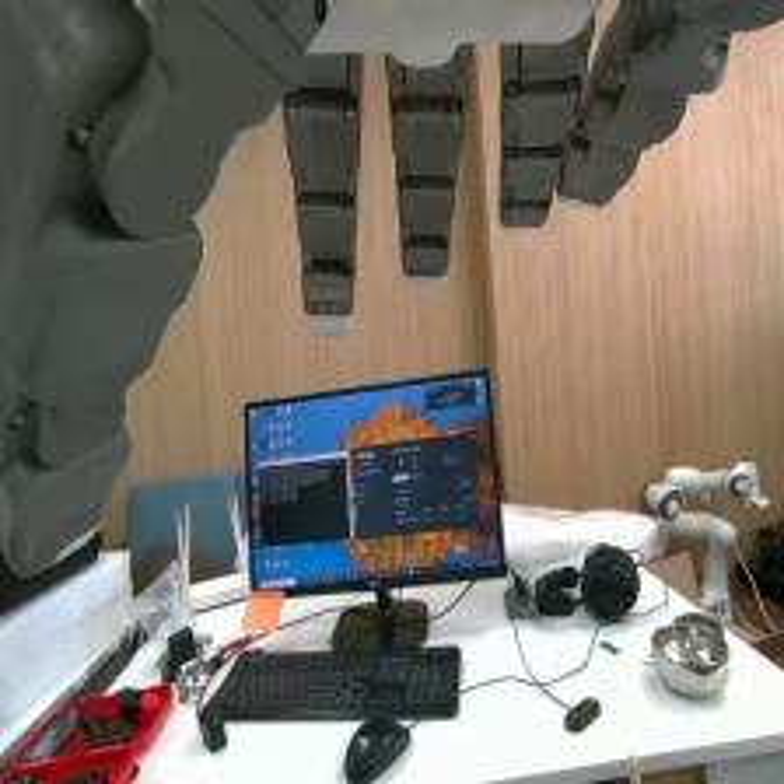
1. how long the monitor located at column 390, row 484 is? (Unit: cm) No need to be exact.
55cm
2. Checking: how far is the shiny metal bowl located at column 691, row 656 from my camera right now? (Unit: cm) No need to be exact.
73cm
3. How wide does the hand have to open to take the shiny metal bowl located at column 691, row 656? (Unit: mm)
108mm
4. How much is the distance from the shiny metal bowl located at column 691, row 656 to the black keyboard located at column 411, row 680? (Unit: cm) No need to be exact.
45cm
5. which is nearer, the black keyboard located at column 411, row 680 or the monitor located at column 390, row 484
the black keyboard
